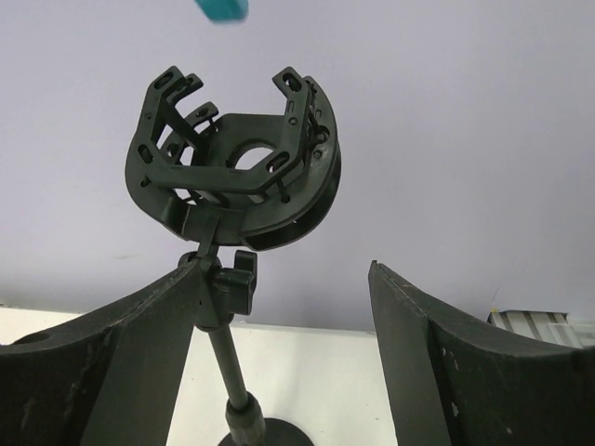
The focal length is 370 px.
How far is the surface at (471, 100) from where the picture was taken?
32.0 cm
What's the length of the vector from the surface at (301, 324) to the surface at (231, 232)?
37.9 cm
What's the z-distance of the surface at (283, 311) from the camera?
50.8 cm
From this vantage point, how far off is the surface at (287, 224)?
16.8 cm
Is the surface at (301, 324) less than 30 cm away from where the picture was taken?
Nope
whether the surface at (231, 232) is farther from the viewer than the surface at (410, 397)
Yep
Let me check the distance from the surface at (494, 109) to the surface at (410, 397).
30.6 cm
